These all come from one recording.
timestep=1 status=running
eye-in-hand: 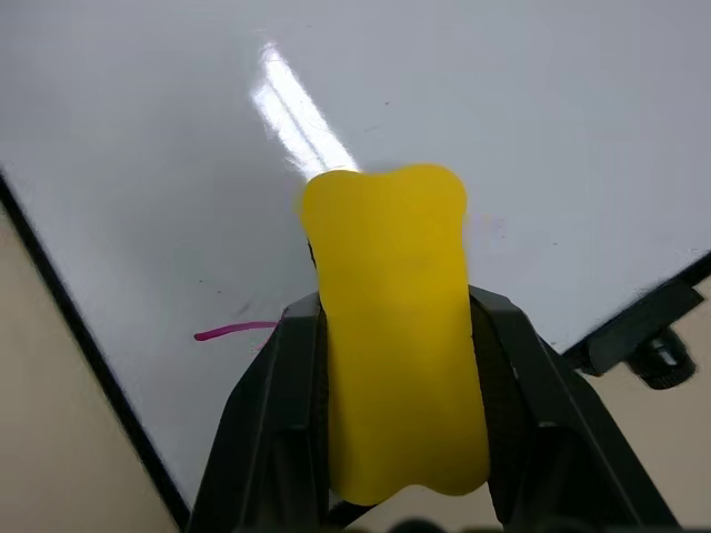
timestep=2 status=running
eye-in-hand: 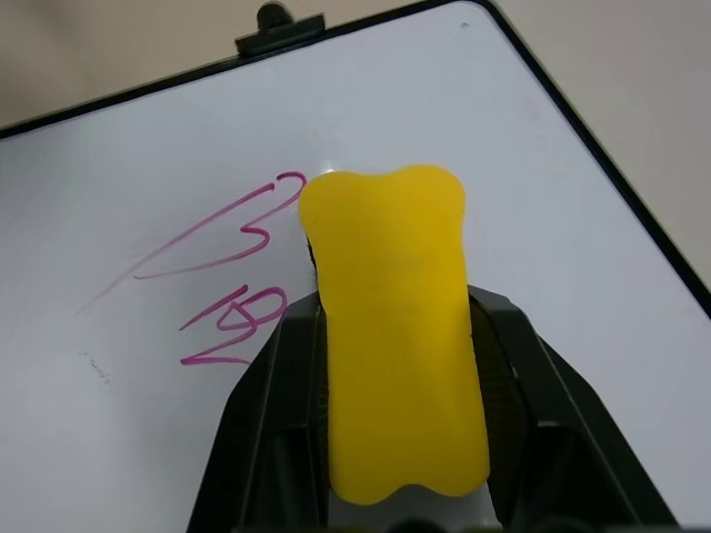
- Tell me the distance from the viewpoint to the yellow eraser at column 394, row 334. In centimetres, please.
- about 8.2 centimeters
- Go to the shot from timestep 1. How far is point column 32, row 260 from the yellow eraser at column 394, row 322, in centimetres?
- about 9.5 centimeters
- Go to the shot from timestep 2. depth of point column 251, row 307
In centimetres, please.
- about 11.4 centimeters
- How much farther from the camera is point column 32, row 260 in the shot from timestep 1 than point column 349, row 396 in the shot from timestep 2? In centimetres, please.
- 3.3 centimeters
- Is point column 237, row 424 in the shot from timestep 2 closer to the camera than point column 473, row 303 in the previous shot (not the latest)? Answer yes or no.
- yes
